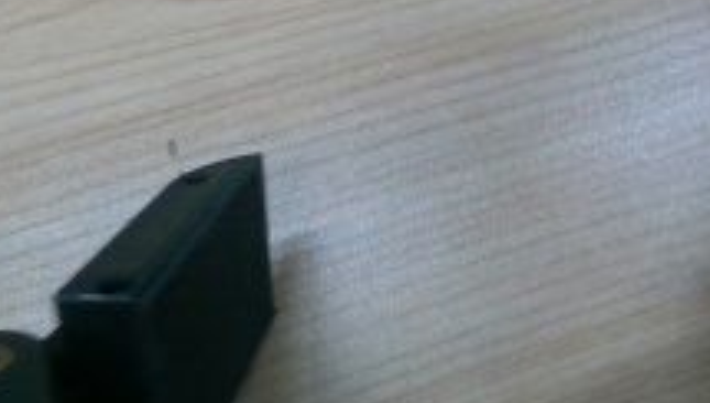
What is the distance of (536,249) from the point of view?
10.6 cm

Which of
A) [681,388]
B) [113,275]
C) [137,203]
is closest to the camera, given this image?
[113,275]

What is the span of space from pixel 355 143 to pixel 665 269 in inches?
2.03

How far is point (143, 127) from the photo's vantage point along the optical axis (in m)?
0.122

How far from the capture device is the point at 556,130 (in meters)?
0.113

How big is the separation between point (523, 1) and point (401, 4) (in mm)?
22

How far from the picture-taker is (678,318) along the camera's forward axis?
0.099 meters

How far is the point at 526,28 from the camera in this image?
121mm

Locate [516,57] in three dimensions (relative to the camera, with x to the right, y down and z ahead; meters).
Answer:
(0.028, -0.024, 0.119)

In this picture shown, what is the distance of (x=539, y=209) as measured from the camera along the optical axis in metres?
0.108

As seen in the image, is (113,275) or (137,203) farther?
(137,203)

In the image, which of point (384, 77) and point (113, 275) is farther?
point (384, 77)

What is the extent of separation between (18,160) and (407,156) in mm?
62

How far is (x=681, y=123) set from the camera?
111 mm

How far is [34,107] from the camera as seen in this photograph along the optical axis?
0.125 metres

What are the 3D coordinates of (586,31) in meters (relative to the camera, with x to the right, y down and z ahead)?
(0.040, -0.029, 0.120)

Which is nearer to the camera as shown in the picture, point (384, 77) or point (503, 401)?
point (503, 401)

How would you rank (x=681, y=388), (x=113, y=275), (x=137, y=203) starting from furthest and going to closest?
(x=137, y=203) → (x=681, y=388) → (x=113, y=275)

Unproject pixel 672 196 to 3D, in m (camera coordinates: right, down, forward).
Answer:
(0.049, -0.001, 0.106)

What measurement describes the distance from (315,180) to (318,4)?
3.4 centimetres

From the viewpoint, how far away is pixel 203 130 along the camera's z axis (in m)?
0.120

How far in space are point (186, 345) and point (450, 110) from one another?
0.202 feet
